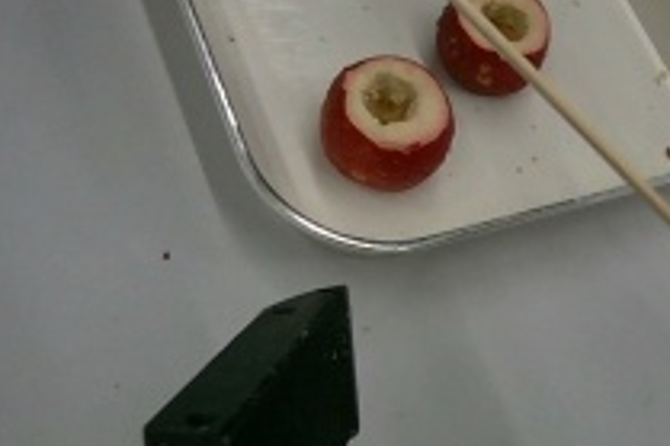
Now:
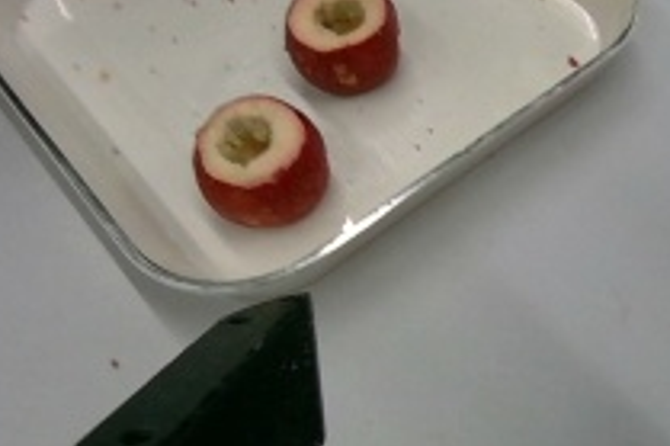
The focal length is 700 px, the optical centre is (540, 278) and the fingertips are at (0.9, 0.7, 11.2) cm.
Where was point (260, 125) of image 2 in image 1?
[402, 89]
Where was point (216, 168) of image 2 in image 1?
[356, 114]
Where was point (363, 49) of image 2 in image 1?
[515, 62]
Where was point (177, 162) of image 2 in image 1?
[293, 80]
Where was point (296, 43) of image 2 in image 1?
[456, 25]
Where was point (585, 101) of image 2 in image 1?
[668, 194]
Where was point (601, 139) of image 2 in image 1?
out of view
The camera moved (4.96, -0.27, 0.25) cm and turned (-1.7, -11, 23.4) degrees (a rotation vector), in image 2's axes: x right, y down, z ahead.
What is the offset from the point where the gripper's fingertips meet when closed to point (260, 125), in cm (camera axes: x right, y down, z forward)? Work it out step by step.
In image 1: (402, 89)
Lens distortion: small
Corrected for the turn = (402, 89) rotated by (1.7, 11, -23.4) degrees = (468, 115)
Parallax in x = 468 - 260 = 208 px
Pixels from centre = 468 - 540 = -72 px
Depth = (focal length · move right - pixels from centre · move ahead) / parallax = (700 · 4.96 - (-72) · 0.25) / 208 = (3472 - (-18)) / 208 = 3490 / 208 = 16.8 cm
Right of the camera = (x - centre x) · depth / focal length = (260 - 540) · 16.8 / 700 = -6.7 cm
Down from the camera = (y - centre y) · depth / focal length = (125 - 278) · 16.8 / 700 = -3.7 cm
From the fingertips = (right, down, depth) - fingertips = (-6.7, -3.7, 16.8) - (0.9, 0.7, 11.2) = (-7.6, -4.4, 5.6) cm
Between the fingers? no
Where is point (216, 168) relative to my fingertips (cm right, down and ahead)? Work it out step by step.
In image 1: (356, 114)
Lens distortion: small
Corrected for the turn = (356, 114) rotated by (1.7, 11, -23.4) degrees = (438, 157)
Parallax in x = 438 - 216 = 222 px
Pixels from centre = 438 - 540 = -102 px
Depth = (focal length · move right - pixels from centre · move ahead) / parallax = (700 · 4.96 - (-102) · 0.25) / 222 = (3472 - (-25.5)) / 222 = 3497.5 / 222 = 15.8 cm
Right of the camera = (x - centre x) · depth / focal length = (216 - 540) · 15.8 / 700 = -7.3 cm
Down from the camera = (y - centre y) · depth / focal length = (168 - 278) · 15.8 / 700 = -2.5 cm
From the fingertips = (right, down, depth) - fingertips = (-7.3, -2.5, 15.8) - (0.9, 0.7, 11.2) = (-8.2, -3.2, 4.6) cm
Between the fingers? no
